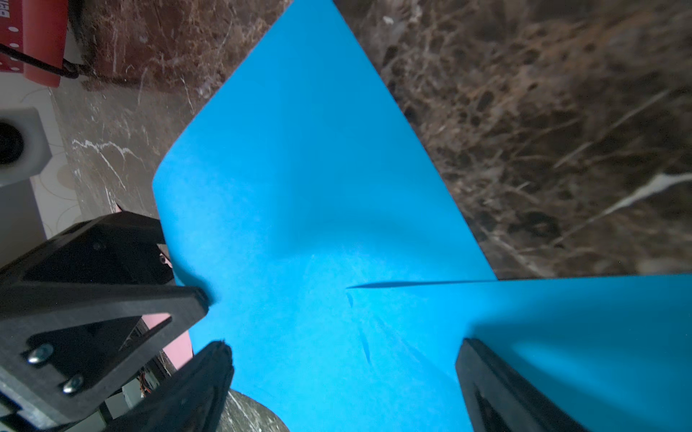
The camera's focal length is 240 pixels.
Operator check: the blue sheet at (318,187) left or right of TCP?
left
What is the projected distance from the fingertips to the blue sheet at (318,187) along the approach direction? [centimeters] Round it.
4
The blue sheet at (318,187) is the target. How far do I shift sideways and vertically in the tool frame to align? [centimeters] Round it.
left 1 and up 5
